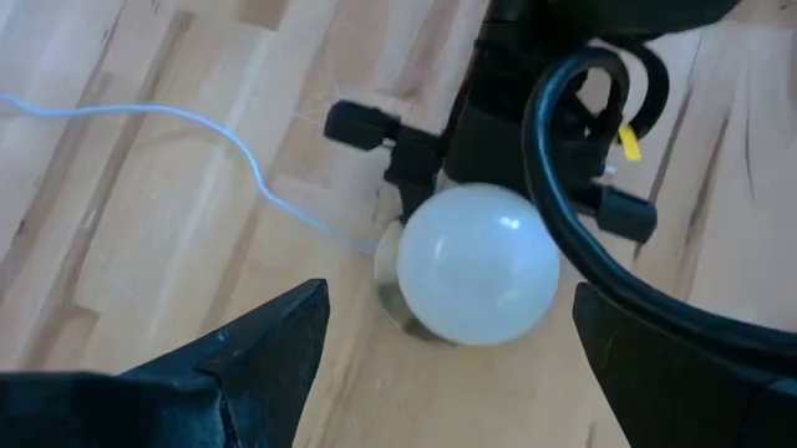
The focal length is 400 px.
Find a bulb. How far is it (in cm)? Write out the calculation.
Pixel: (477, 266)
Edges: (397, 264), (558, 264)
Span in pixels = 558 − 397 = 161 px
Real span ≈ 6.2 cm
Depth = focal length × real span ÷ span in pixels = 400 × 6.2 ÷ 161 = 15.4 cm
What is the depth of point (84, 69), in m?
0.305
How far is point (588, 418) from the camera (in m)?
0.253
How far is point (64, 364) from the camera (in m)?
0.270
